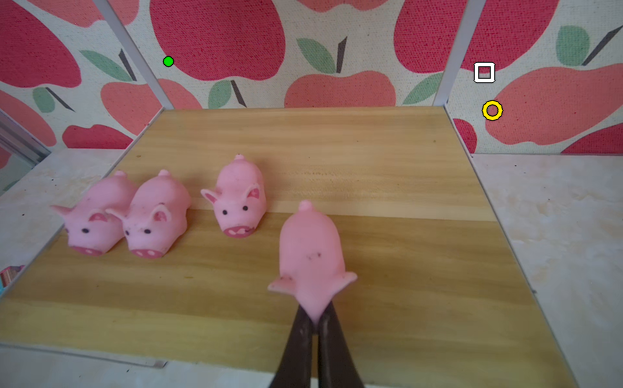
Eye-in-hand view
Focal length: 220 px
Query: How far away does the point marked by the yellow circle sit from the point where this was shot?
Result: Around 360 mm.
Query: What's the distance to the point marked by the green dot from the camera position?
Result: Around 341 mm.
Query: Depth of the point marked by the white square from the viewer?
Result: Around 320 mm.
